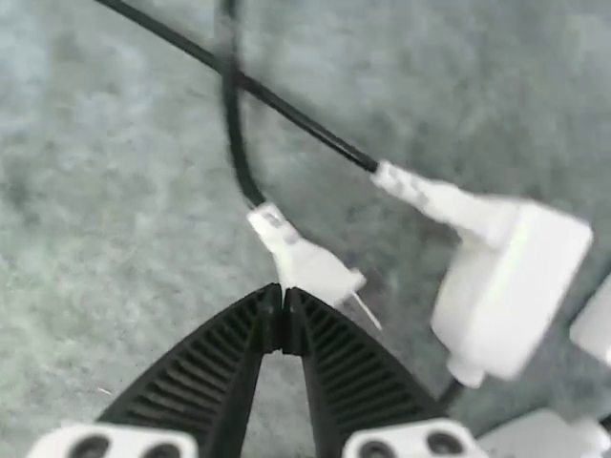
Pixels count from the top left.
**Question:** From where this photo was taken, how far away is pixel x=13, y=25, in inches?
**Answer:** Looks like 5.0 in.

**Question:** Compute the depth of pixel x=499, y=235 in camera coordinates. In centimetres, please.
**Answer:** Around 11.8 cm.

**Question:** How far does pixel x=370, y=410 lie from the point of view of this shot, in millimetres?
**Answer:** Close to 83 mm.

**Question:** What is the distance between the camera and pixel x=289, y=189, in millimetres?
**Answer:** 139 mm, roughly.

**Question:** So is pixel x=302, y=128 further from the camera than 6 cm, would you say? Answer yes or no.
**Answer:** yes

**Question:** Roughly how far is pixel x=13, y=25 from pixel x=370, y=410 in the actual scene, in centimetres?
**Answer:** About 14.2 cm.

